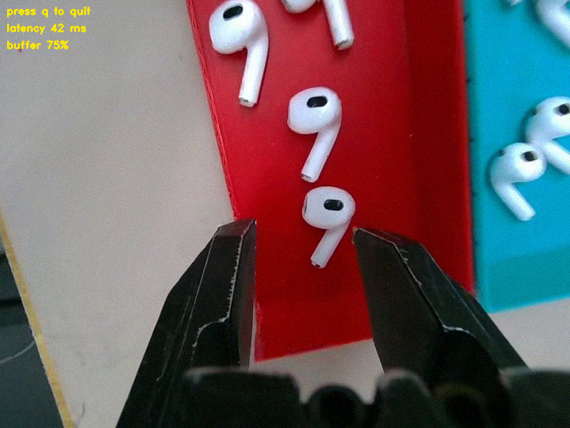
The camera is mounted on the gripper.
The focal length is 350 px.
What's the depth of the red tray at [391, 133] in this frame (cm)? approx. 12.7 centimeters
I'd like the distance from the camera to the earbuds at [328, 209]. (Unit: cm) approx. 12.1 centimeters
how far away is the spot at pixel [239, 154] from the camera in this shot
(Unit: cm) approx. 12.5 centimeters
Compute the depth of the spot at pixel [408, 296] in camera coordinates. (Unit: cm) approx. 7.1 centimeters
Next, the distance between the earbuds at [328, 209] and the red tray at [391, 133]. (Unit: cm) approx. 3.7 centimeters
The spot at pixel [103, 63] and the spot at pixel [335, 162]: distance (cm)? approx. 8.5 centimeters
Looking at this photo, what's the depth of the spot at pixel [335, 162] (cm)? approx. 12.8 centimeters
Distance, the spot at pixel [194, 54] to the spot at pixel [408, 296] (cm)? approx. 10.0 centimeters
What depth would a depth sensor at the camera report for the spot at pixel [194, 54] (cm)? approx. 11.6 centimeters
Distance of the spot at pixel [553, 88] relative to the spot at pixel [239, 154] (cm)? approx. 11.5 centimeters
